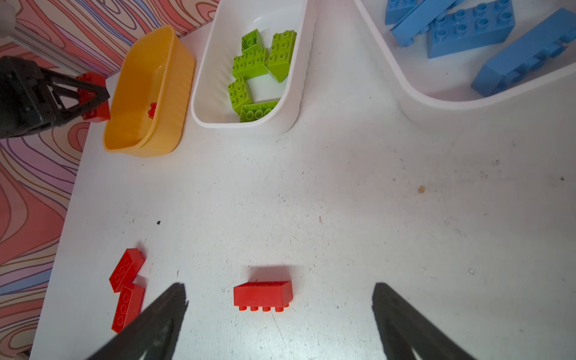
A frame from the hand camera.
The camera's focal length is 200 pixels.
<question>Is the blue brick located at (477, 26) left or right of the robot hand? Reply in plain English.</question>
<answer>To bring the tool in line with the blue brick located at (477, 26), nudge it right.</answer>
<question>Is the lime green lego located at (283, 40) left or right of the robot hand? Reply in plain English.</question>
<answer>To bring the tool in line with the lime green lego located at (283, 40), nudge it right.</answer>
<question>Say whether the red lego located at (267, 294) is less than 0.1 meters from the pincer tips.</question>
<answer>no</answer>
<question>How much reach is still needed along the approach axis to get level with the blue brick located at (477, 26)? Reply in plain English.</question>
<answer>The forward offset of the blue brick located at (477, 26) from the gripper's fingertips along the approach axis is 0.176 meters.</answer>
<question>From the camera, how far is the lime green lego located at (283, 40)? Reply in plain English.</question>
<answer>Seen from the camera, the lime green lego located at (283, 40) lies at a depth of 0.280 meters.</answer>
